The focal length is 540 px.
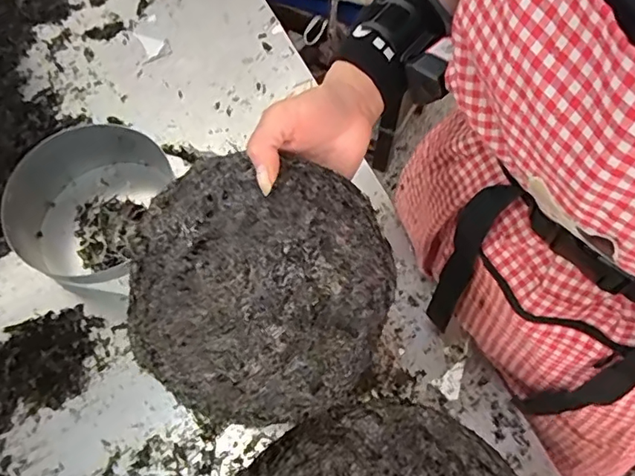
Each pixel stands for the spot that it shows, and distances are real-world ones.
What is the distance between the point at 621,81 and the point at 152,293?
0.320m

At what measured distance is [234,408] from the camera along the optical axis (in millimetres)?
397

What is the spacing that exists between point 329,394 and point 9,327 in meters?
0.449

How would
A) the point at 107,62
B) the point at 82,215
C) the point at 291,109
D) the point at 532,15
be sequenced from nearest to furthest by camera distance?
the point at 532,15
the point at 291,109
the point at 82,215
the point at 107,62

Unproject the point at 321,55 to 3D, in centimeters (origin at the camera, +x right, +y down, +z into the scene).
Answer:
(0.9, -41.3, 122.3)

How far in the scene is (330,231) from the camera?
392mm

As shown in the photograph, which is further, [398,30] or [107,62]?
[107,62]

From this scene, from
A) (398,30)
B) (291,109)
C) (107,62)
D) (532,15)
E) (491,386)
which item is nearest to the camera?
(532,15)

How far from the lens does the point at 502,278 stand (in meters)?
0.437

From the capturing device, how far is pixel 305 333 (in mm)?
398

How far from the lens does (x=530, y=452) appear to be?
58.6 cm

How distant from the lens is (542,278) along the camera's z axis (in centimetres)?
41.0

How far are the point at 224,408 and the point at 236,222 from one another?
0.449ft

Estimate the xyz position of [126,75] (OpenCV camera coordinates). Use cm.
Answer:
(-28.2, -24.0, 79.9)

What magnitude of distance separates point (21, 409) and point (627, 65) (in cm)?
66.7

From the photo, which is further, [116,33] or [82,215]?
[116,33]

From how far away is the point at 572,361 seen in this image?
0.447 metres

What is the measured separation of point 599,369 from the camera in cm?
43.4

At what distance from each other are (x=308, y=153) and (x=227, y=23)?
52.8 centimetres

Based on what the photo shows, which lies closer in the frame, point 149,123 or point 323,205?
point 323,205

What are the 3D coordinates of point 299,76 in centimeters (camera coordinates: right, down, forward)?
(-2.7, -23.6, 79.2)

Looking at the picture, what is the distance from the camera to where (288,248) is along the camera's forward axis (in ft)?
1.279

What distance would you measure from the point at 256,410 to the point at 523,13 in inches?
12.13
